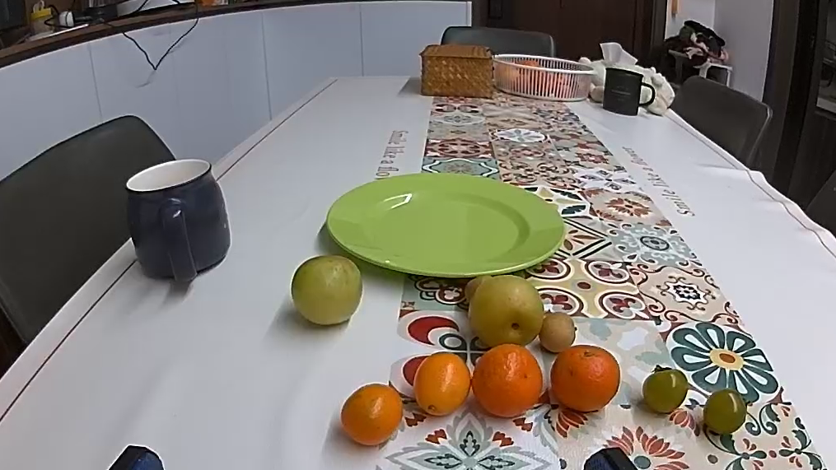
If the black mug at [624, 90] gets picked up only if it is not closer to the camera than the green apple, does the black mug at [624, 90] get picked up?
yes

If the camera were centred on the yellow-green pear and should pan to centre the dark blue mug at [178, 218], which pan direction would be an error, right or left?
right

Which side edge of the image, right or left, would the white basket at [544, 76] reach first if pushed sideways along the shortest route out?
right

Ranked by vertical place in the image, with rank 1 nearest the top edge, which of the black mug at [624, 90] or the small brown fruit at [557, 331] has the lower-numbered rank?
the black mug

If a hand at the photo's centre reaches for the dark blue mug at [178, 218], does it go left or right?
left

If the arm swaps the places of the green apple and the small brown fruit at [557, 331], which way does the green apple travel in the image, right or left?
right

